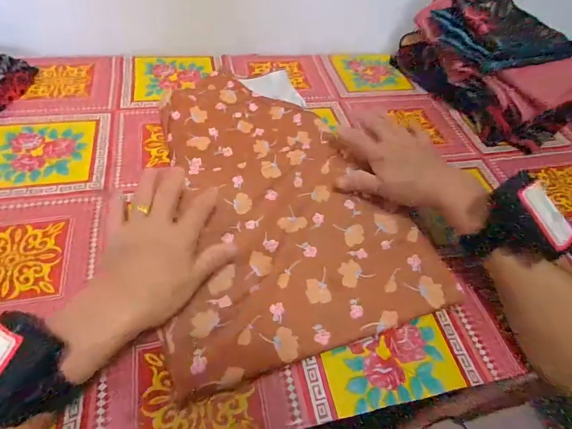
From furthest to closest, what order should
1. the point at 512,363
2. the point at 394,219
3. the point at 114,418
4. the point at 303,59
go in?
the point at 303,59 → the point at 394,219 → the point at 512,363 → the point at 114,418

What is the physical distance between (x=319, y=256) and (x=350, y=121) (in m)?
0.231

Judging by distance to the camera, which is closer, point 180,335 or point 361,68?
point 180,335

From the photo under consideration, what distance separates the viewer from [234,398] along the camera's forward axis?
294 millimetres

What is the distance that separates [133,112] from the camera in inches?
19.72

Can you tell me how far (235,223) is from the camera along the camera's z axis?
0.378 metres

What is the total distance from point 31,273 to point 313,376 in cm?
27.5

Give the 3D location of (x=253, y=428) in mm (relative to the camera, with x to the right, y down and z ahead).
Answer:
(-25, 167, 286)

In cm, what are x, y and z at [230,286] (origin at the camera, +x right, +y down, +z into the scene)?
(-5.2, 6.7, 34.5)

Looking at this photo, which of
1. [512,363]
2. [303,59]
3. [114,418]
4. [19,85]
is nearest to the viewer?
[114,418]

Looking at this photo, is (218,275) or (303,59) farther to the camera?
(303,59)

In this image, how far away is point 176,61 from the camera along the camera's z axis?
1.898 ft

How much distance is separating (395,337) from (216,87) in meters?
0.412

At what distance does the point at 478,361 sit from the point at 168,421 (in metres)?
0.266

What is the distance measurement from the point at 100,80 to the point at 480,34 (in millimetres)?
541

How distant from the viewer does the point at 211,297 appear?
33.7 cm

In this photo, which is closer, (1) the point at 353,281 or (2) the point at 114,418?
(2) the point at 114,418

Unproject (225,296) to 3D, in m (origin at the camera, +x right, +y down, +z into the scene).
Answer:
(-0.056, 0.076, 0.339)

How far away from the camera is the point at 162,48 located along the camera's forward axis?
77.8cm

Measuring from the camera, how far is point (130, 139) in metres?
0.463

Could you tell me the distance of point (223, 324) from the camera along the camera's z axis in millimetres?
323

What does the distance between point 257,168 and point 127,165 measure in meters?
0.155

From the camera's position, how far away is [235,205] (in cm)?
39.9
